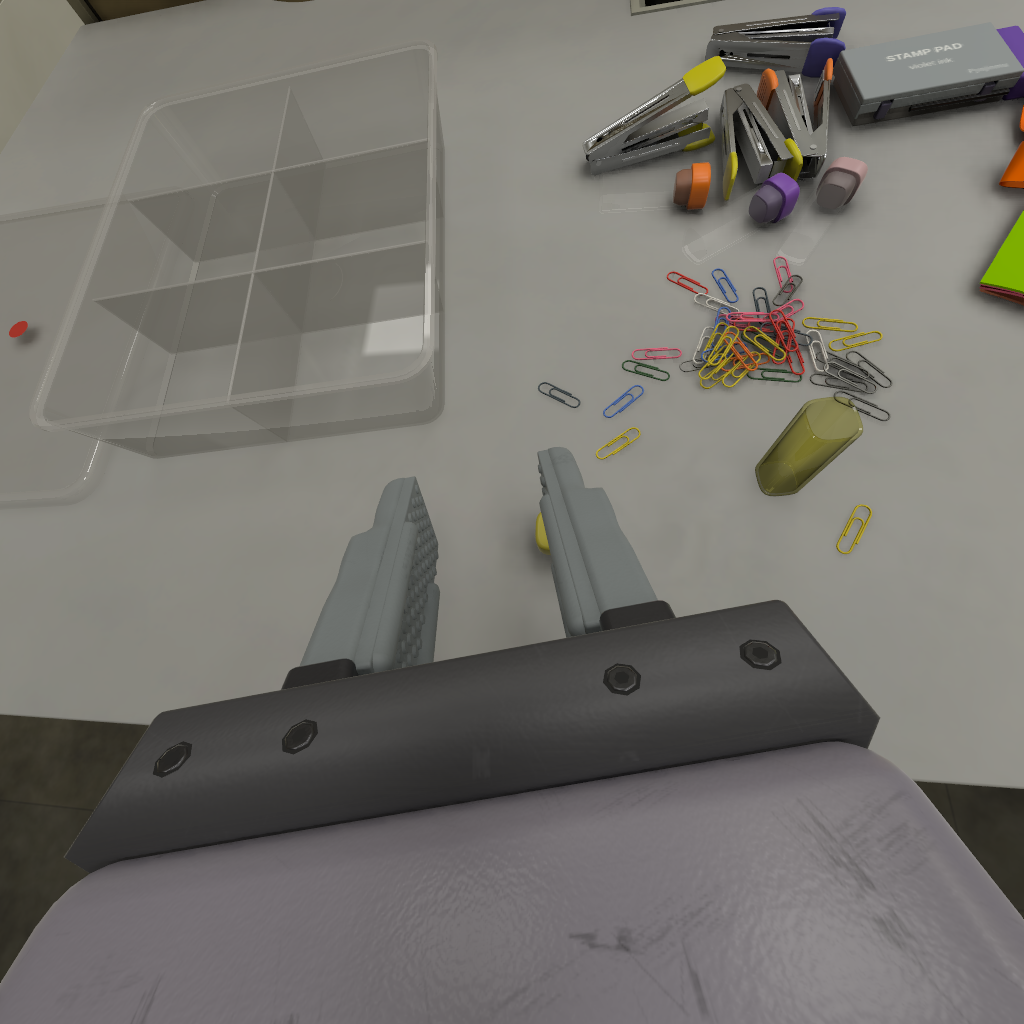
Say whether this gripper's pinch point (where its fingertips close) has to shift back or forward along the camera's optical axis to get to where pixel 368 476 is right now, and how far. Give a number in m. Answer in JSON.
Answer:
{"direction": "forward", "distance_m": 0.103}

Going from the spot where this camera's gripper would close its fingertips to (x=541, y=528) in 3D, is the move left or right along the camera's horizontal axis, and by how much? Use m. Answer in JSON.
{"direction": "right", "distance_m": 0.022}

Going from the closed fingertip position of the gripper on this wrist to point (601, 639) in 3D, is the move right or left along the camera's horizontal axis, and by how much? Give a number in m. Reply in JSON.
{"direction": "right", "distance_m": 0.022}

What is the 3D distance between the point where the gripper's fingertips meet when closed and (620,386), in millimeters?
137

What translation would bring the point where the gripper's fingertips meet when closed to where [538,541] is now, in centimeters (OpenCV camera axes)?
(2.1, 1.7, 5.6)

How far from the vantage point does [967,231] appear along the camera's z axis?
0.254 metres

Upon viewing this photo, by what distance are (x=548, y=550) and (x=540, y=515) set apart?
17 mm

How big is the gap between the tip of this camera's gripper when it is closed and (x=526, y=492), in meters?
0.087

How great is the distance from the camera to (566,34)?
37.3 cm

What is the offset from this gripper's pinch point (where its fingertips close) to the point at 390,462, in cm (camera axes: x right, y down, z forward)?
(-5.9, -2.4, 10.4)

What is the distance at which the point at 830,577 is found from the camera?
0.203 m

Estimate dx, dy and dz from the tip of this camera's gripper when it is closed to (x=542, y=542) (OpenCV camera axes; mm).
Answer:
(23, 18, 55)

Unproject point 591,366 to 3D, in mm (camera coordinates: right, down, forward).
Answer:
(45, -82, 260)

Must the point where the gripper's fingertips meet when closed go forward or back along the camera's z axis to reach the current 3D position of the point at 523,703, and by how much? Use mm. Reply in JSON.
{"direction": "back", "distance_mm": 94}

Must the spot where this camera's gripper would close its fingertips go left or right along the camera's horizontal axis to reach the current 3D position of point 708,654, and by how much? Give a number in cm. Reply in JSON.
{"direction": "right", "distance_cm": 3.5}

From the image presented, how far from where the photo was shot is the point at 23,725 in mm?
1042

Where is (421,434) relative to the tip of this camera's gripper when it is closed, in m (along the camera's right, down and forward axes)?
(-0.042, -0.040, 0.108)

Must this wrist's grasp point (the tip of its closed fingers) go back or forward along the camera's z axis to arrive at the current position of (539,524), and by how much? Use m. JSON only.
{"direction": "forward", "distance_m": 0.059}
